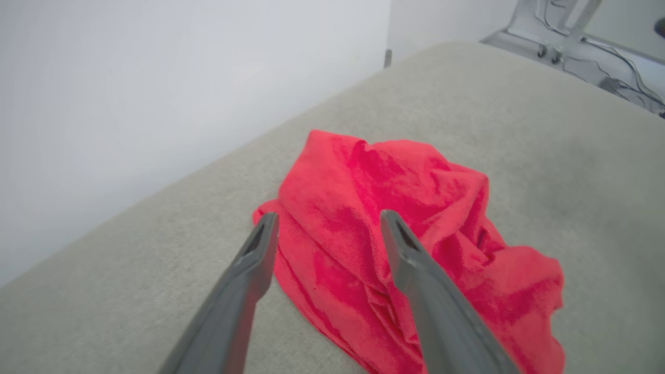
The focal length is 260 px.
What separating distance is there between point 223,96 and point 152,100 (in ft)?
0.362

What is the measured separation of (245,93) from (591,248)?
1.748 ft

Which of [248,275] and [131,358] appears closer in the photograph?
[248,275]

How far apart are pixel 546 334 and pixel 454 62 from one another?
0.413m

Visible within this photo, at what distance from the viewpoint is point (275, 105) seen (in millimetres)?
532

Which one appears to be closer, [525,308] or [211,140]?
[525,308]

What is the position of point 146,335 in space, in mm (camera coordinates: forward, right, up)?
(212, -161, -135)

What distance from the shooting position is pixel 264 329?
0.208 m

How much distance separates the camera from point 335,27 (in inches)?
20.25

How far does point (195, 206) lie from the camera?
28.9 cm

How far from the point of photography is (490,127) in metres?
0.325

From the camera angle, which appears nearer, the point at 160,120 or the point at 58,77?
the point at 58,77

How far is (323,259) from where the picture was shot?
227 mm

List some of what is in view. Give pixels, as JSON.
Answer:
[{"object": "garment", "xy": [346, 217]}]

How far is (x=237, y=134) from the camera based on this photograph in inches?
19.84

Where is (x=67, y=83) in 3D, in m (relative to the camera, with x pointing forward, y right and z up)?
(0.299, -0.330, 0.121)

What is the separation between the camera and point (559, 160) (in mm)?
295

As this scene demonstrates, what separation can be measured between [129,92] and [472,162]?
0.466 meters
